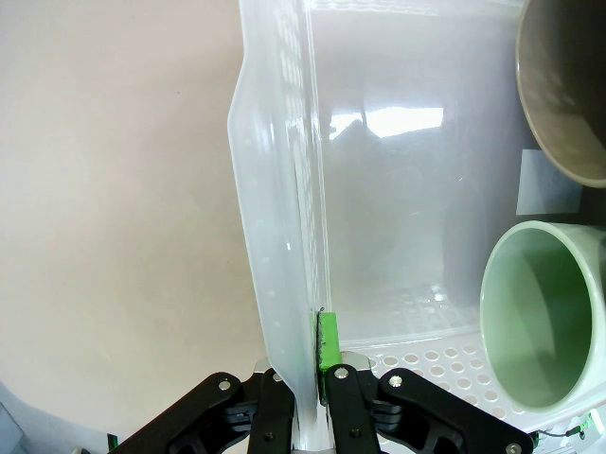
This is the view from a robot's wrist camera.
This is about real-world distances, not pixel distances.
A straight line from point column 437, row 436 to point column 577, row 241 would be 100 mm long.
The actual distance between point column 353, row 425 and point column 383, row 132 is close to 145 mm.
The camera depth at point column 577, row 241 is 113 mm.
